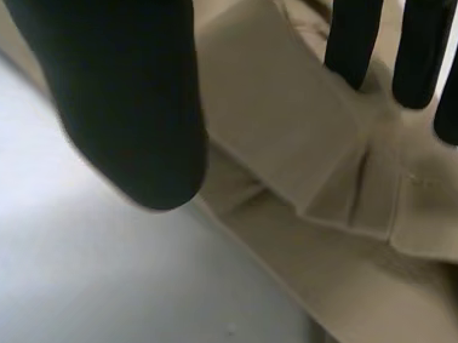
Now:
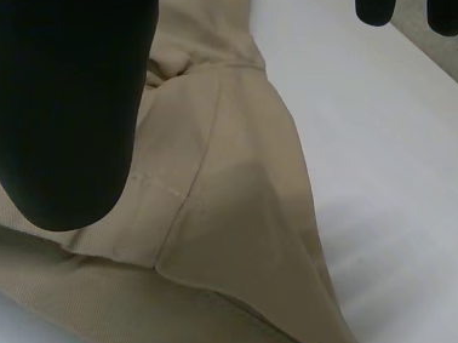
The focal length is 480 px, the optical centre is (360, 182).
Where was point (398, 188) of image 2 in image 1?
out of view
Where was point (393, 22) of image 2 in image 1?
out of view
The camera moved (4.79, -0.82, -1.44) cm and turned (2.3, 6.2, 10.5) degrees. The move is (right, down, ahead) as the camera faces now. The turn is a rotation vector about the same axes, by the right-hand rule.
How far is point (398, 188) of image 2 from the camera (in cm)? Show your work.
In image 1: out of view, so can't triangulate
Depth ≈ 38.9 cm
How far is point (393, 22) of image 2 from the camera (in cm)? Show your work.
In image 1: out of view, so can't triangulate
Depth ≈ 76.6 cm
